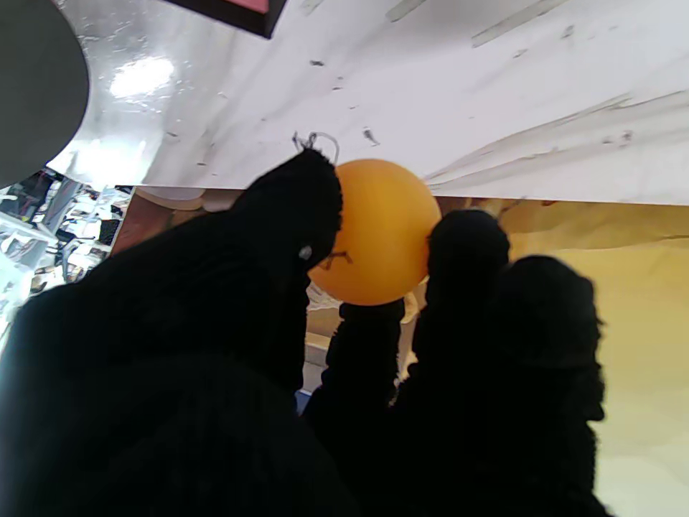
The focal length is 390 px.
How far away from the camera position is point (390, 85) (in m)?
0.316

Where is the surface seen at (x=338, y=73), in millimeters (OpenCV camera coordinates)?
(-6, -149, 317)

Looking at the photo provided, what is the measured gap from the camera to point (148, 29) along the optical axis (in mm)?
321

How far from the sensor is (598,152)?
331 millimetres

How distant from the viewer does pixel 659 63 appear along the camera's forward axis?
24.5cm

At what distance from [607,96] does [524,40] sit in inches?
2.96

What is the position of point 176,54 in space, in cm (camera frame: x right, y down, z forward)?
(-15.3, -18.4, 34.4)

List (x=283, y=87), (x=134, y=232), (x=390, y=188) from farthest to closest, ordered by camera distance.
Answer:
(x=134, y=232), (x=283, y=87), (x=390, y=188)

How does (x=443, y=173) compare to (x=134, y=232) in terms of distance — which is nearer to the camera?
(x=443, y=173)

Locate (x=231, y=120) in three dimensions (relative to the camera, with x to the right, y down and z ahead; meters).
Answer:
(-0.125, -0.152, 0.425)

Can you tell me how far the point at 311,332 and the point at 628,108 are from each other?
1.362 feet

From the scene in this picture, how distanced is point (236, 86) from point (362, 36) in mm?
144

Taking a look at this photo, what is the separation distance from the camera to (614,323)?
1.292 feet

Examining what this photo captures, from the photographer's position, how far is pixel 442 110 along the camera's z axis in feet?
1.078

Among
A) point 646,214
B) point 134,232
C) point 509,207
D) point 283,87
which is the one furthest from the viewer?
point 134,232

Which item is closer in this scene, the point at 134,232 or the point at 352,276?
the point at 352,276

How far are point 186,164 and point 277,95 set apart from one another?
10.61 inches

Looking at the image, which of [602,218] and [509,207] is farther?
[509,207]

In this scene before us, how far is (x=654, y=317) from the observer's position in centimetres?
38.2

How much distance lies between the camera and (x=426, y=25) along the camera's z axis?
25.9cm

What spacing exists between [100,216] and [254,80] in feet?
12.555

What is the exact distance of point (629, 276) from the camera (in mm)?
404

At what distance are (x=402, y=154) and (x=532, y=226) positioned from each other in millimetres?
182
